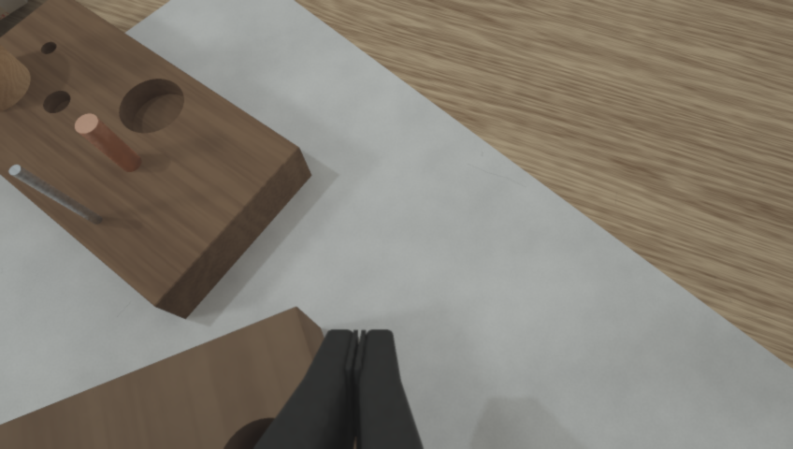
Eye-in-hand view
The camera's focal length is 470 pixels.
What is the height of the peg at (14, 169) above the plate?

4.6 centimetres

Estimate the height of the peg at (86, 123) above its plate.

3.2 centimetres

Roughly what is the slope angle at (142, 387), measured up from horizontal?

0 deg

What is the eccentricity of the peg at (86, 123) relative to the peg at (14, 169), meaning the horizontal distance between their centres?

2.9 centimetres

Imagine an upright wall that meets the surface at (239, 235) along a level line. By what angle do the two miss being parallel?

0 deg

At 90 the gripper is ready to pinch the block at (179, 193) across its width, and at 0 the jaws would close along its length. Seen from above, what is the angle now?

36 deg

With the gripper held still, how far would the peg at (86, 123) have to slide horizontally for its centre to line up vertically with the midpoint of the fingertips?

14.8 centimetres

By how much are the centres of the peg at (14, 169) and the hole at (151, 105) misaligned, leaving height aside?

6.1 centimetres

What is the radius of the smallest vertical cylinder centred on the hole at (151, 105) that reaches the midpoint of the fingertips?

16.7 centimetres

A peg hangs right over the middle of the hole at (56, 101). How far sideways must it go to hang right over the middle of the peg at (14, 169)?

7.2 centimetres

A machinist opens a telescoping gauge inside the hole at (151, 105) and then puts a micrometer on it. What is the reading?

3.1 centimetres

